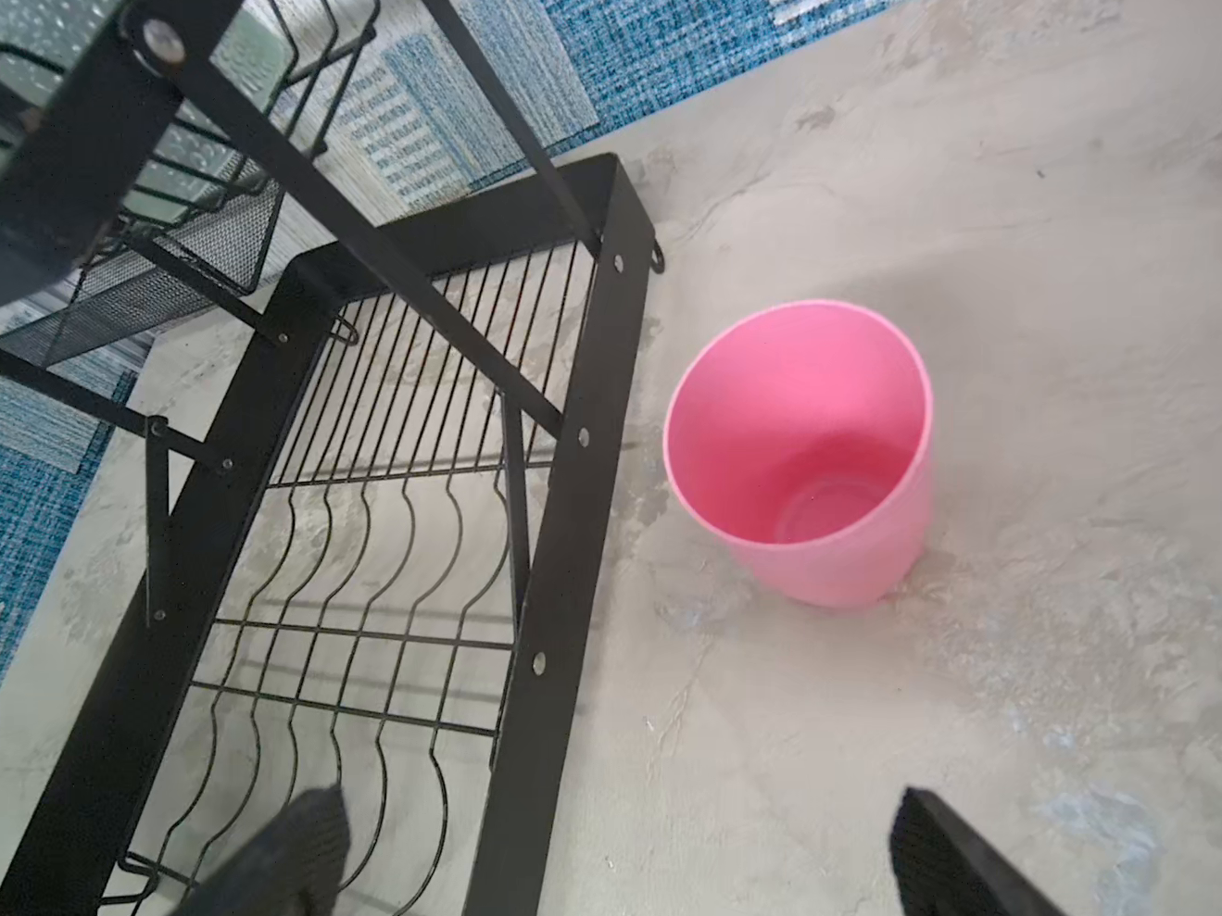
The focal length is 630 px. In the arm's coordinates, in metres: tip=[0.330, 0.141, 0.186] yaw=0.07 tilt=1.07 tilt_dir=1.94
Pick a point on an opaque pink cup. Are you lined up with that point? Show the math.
Opaque pink cup: pixel (797, 425)
Where the gripper would land if lowered vertically: (830, 854)
Gap right in the picture ≈ 0.020 m (as if seen from straight overhead; perspective puts the point's pixel left of the landing spot)
Gap up in the picture ≈ 0.140 m
Picture right, in the arm's axes = (cos(yaw), sin(yaw)) = (cos(0.07), sin(0.07)) = (0.998, 0.070)
Picture up, in the arm's axes = (-sin(yaw), cos(yaw)) = (-0.070, 0.998)
Move = gap right × picture right + gap up × picture up = 0.020 × (0.998, 0.070) + 0.140 × (-0.070, 0.998) = (0.010, 0.141) m
New position = tip + move = (0.330, 0.141) + (0.010, 0.141) = (0.340, 0.282) m
Length of the move = √(0.010² + 0.141²) = 0.141 m
Lined up (within 0.02 m)? 0.141 ≥ 0.02, so no
